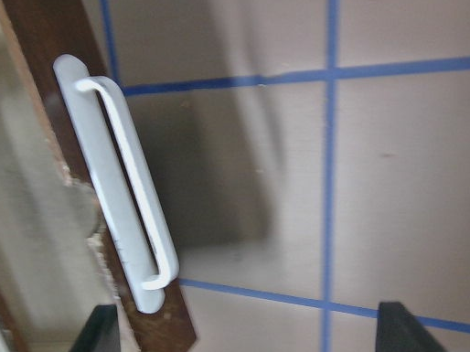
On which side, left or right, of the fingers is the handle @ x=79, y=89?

left

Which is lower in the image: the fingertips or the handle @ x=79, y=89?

the fingertips

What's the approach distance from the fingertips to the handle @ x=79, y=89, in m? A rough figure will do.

0.16

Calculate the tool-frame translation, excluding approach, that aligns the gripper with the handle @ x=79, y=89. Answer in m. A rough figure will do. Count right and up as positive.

-0.11, 0.09

